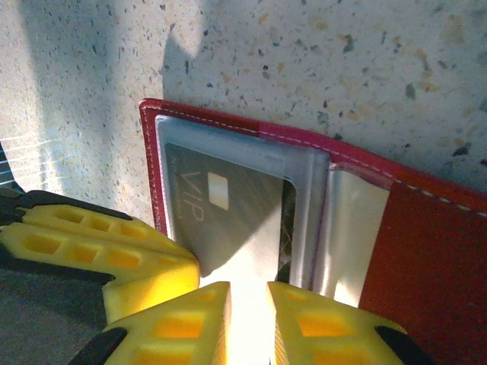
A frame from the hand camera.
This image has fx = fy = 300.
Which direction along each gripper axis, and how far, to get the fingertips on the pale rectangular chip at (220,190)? left by 9 millimetres; up by 30 millimetres; forward by 14 millimetres
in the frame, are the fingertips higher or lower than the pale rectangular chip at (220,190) lower
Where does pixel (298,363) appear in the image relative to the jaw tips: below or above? below
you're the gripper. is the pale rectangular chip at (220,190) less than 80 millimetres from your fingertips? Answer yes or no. yes
